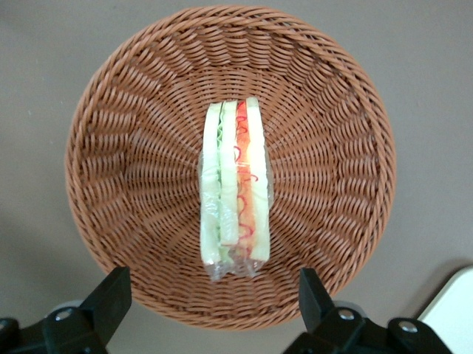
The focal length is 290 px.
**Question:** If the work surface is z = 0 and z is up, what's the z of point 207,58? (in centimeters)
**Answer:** It's 2.1 cm up.

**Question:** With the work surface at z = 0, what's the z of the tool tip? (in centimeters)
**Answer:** The drop is 15.2 cm.

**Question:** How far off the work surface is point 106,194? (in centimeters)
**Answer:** Its height is 3.2 cm.

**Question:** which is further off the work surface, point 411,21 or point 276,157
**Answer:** It's point 276,157.

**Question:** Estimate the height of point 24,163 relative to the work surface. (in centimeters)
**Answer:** It's 0.0 cm up.

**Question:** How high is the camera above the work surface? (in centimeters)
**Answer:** It's 30.4 cm up.

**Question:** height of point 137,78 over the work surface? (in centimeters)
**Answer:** It's 3.7 cm up.

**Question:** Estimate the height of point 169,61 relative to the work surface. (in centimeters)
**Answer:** It's 3.2 cm up.

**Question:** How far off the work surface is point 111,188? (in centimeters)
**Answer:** It's 2.5 cm up.

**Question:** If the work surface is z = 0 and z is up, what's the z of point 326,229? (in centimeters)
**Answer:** Its height is 2.0 cm.

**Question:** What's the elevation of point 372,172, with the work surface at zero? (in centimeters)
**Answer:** Its height is 4.9 cm.

